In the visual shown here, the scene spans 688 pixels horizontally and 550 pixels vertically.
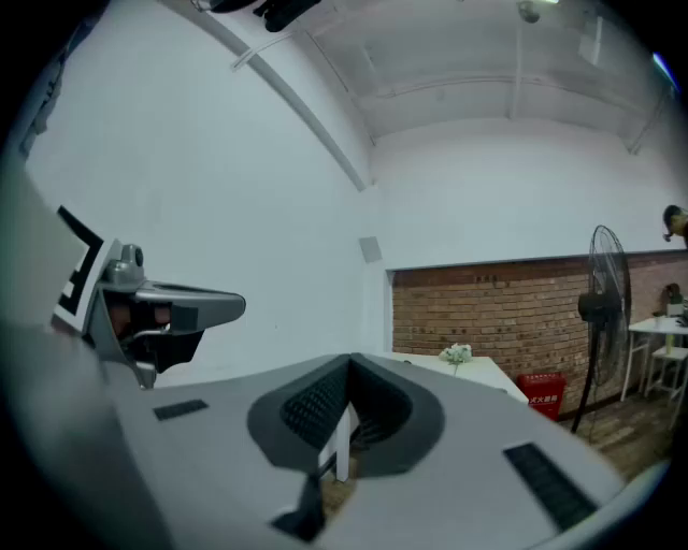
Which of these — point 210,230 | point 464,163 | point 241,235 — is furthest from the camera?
point 464,163

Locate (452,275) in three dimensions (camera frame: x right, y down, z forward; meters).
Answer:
(0.852, 0.023, 1.218)

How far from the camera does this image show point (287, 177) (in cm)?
65.8

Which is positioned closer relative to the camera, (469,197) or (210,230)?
(210,230)

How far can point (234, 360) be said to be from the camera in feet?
1.30

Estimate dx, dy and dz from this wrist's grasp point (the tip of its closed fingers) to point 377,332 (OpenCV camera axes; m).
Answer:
(0.228, 0.415, 1.106)

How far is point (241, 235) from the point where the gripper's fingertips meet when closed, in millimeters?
533

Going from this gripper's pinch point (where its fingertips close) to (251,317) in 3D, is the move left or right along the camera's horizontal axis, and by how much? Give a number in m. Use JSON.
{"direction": "left", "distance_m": 0.317}

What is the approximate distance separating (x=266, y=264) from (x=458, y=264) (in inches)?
49.69

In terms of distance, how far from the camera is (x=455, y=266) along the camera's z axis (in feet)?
3.99

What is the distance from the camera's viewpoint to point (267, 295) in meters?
0.54

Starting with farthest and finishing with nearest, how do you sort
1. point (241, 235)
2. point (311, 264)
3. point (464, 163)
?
1. point (464, 163)
2. point (311, 264)
3. point (241, 235)

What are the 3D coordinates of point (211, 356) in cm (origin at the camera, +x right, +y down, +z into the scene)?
(-38.3, 23.1, 33.8)

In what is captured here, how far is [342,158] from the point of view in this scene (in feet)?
3.48

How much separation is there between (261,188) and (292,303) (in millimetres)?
479

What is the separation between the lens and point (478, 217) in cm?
104.9

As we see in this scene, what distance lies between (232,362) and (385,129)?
248.5 cm

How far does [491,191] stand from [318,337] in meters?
1.70

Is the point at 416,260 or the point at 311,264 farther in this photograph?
the point at 416,260

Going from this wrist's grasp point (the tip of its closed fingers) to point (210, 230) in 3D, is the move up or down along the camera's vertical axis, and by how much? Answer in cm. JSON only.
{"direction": "up", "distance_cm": 17.6}

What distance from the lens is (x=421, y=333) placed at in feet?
4.06

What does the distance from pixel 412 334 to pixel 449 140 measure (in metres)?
2.00

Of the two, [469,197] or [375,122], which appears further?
[375,122]

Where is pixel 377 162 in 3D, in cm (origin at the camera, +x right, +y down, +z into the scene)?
(32.0, -124.9, 161.5)

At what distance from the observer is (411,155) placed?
143.6 cm

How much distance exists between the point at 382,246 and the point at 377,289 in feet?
1.19

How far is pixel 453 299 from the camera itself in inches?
46.45
